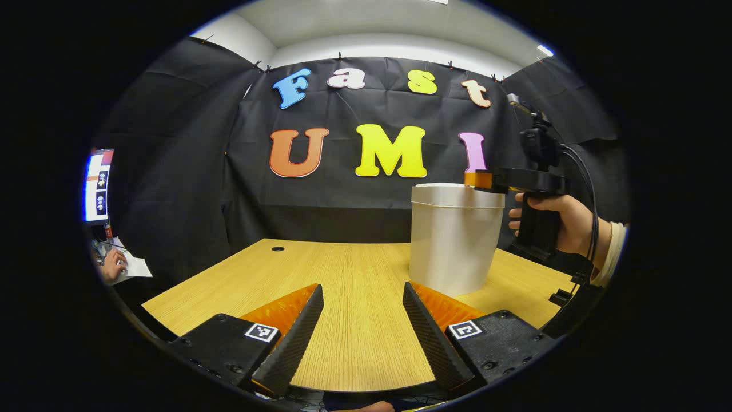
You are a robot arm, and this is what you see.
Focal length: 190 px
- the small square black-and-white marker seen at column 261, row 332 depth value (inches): 2.4
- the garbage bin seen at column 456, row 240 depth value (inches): 12.3
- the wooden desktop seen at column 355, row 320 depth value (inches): 10.7
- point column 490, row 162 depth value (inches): 29.9
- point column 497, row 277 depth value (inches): 15.6
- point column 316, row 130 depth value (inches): 31.1
